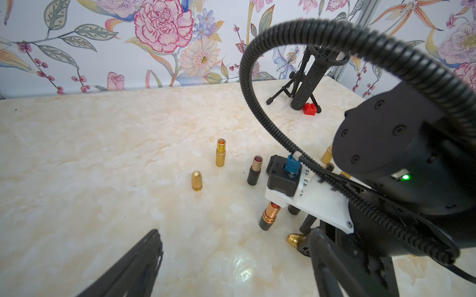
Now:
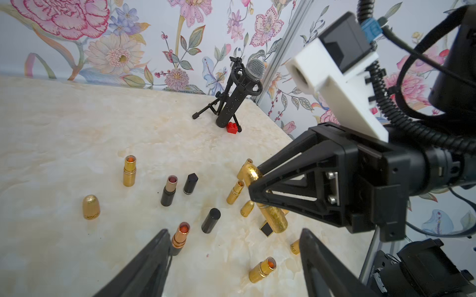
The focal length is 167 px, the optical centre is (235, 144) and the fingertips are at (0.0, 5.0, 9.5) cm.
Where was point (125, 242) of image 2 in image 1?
[223, 212]
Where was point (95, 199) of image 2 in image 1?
[199, 174]
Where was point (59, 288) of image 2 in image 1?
[184, 238]
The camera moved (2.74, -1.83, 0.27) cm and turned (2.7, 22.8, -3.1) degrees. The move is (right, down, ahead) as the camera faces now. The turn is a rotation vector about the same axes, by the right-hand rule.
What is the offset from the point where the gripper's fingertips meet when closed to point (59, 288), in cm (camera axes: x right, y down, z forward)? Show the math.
Same point in image 1: (184, 238)
Lens distortion: small
With the camera's turn undone = (184, 238) rotated by (-2.7, -22.8, 3.1) degrees = (85, 269)
Parallax in x = 85 - 59 = 26 px
Pixels from centre = 85 - 235 = -150 px
Depth = (focal length * move right - pixels from centre * move ahead) / parallax = (167 * 2.74 - (-150) * 0.27) / 26 = (457.58 - (-40.5)) / 26 = 498.08 / 26 = 19.2 cm
Right of the camera ~ -20.3 cm
Down from the camera ~ 15.6 cm
Offset = (right, down, depth) - fingertips = (-20.3, 15.6, 19.2) - (0.0, 5.0, 9.5) = (-20.3, 10.6, 9.7) cm
Between the fingers? no
